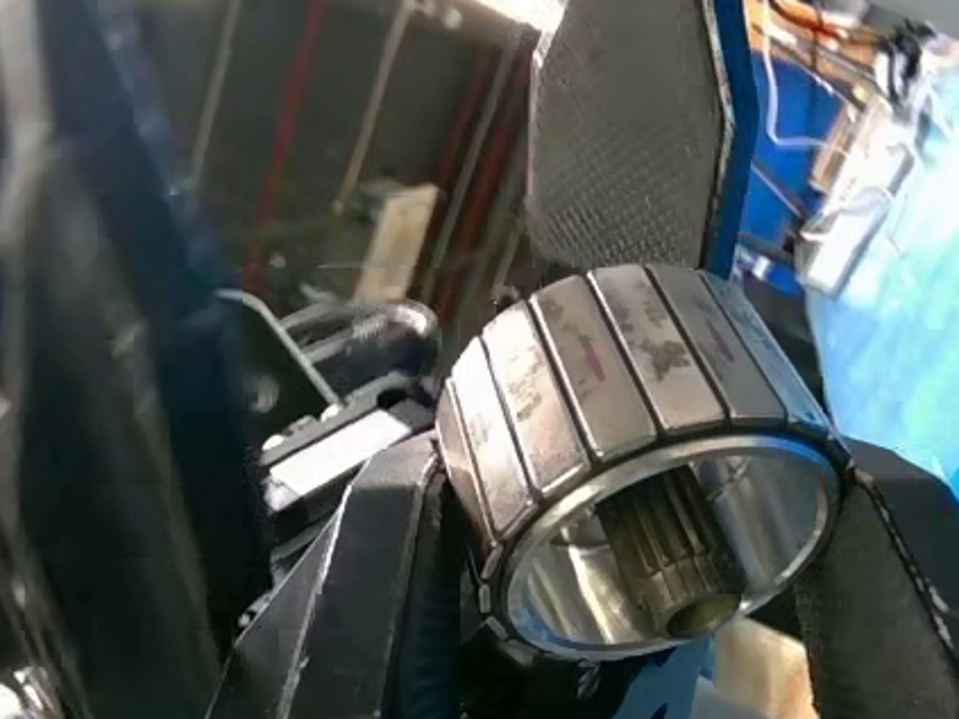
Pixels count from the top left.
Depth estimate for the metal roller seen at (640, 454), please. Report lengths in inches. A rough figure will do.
3 inches
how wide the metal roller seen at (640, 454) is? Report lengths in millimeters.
32 millimeters
